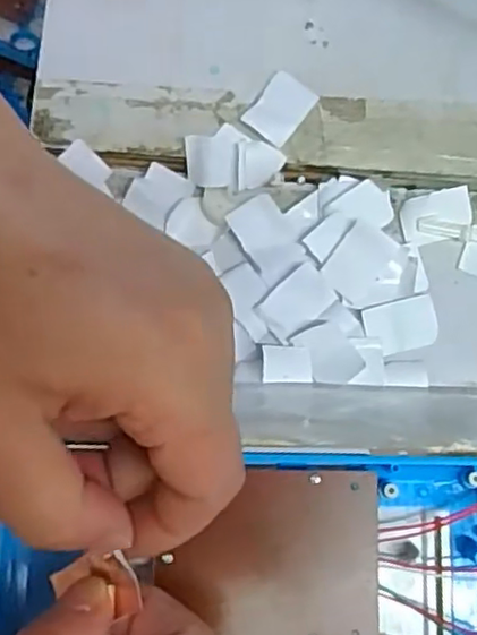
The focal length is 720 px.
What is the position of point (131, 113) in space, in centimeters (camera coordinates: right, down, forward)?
(-4.2, -8.2, 29.3)

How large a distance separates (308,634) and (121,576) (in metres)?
0.067

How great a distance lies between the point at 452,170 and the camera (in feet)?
0.932

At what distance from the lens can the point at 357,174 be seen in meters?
0.288

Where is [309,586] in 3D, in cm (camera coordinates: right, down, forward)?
(2.4, 8.9, 23.4)

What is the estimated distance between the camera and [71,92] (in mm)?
295

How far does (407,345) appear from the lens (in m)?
0.281

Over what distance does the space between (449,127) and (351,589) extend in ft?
0.600

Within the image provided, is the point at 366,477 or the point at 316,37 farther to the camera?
the point at 316,37

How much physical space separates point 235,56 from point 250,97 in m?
0.019

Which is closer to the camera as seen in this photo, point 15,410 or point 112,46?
point 15,410

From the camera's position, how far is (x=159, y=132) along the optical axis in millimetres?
289

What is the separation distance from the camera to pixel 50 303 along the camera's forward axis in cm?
16.5

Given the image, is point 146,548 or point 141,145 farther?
point 141,145

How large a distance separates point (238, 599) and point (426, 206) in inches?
6.59

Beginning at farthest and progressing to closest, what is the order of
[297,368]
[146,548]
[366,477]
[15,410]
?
[297,368], [366,477], [146,548], [15,410]

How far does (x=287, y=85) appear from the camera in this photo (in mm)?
292

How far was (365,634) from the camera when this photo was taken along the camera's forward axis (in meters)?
0.229

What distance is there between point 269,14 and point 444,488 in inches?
7.94

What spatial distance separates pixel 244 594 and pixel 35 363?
4.61 inches

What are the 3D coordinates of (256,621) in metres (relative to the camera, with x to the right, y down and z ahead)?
(0.006, 0.098, 0.231)

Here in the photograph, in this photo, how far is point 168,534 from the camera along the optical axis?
20.1 cm

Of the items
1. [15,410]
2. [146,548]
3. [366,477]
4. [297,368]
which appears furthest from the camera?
[297,368]
